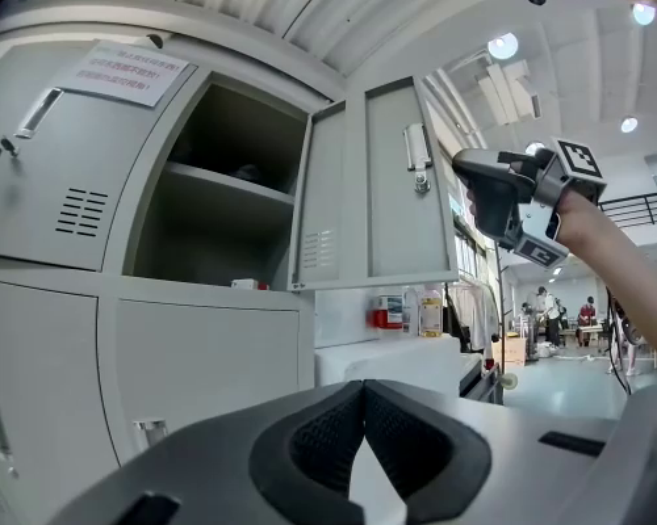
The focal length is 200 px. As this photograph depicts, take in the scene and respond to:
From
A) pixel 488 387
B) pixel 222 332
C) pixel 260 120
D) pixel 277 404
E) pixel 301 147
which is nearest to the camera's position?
pixel 277 404

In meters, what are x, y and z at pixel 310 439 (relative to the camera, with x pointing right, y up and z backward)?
(-0.009, -0.067, -0.059)

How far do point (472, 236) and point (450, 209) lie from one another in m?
4.058

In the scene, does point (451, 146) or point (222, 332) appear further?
point (451, 146)

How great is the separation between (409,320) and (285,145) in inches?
23.70

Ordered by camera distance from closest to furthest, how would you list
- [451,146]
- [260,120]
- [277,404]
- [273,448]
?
[273,448]
[277,404]
[260,120]
[451,146]

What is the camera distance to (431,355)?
0.443 metres

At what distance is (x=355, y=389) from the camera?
0.292ft

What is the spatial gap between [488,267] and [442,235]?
454.7 centimetres

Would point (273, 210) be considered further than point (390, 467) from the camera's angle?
Yes

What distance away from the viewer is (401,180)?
0.275 metres

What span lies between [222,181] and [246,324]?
269 millimetres

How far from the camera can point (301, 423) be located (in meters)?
0.060

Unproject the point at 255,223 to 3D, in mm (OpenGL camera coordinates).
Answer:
(-189, 102, -511)

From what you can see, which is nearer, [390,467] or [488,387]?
[390,467]

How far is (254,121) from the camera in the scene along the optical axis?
0.444m

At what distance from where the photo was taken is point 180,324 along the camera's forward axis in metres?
0.229

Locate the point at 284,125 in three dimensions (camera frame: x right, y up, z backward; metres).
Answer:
(-0.117, 0.346, -0.459)

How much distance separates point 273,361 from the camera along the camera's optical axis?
28.6cm

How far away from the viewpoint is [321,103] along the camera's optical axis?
1145 millimetres

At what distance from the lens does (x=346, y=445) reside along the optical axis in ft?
0.244

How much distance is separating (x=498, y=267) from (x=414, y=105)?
179.2cm

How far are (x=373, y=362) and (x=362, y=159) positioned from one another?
362mm
